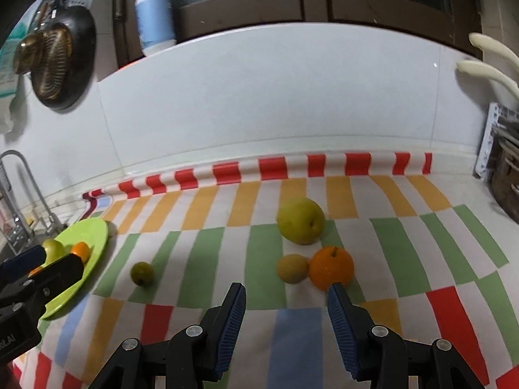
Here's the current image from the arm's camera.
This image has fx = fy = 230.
Which object is smaller, the small lime-like fruit at pixel [141, 272] or the large yellow-green fruit at pixel [300, 217], in terms of real physical size?
The small lime-like fruit
Look at the orange at pixel [331, 265]: is the small lime-like fruit at pixel [141, 272] to its left or its right in the photo?
Left
For horizontal centring in the photo, must the striped cloth at pixel [432, 275] travel left or right?
Left
To get to the small lime-like fruit at pixel [141, 272] in this view, which way must the large yellow-green fruit at pixel [300, 217] slide, left or right?
Left
